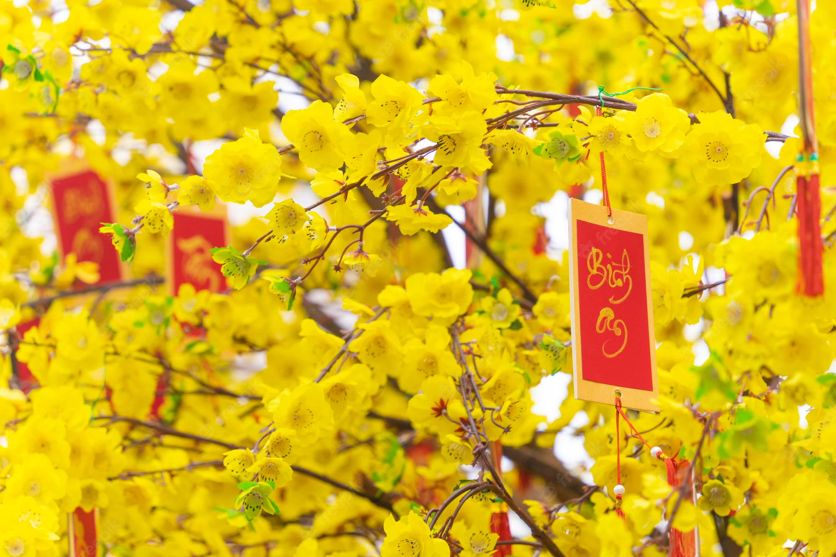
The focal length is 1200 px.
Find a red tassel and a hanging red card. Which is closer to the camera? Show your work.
Red tassel: pixel (808, 235), depth ~ 54.1 cm
Hanging red card: pixel (611, 308), depth ~ 65.1 cm
Comparison: 54.1 < 65.1
Answer: red tassel
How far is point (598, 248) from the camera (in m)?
0.653
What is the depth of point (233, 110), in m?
0.944
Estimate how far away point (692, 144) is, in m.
0.654
